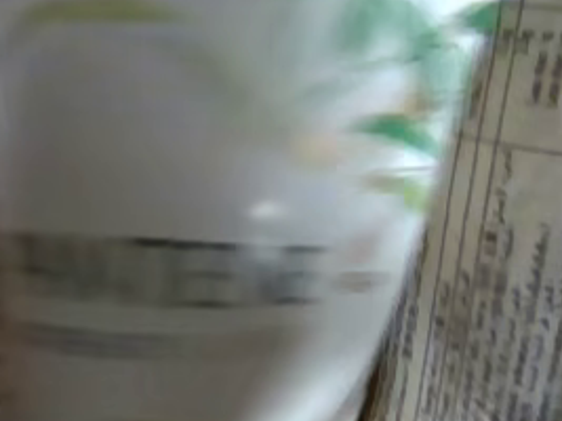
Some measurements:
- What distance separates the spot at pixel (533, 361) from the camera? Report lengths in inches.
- approx. 3.5 inches
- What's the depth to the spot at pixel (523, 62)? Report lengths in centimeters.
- approx. 8.5 centimeters
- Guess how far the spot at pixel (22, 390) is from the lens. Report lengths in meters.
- approx. 0.115 meters
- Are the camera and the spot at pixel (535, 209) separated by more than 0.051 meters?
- yep
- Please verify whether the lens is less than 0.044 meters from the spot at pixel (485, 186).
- nope
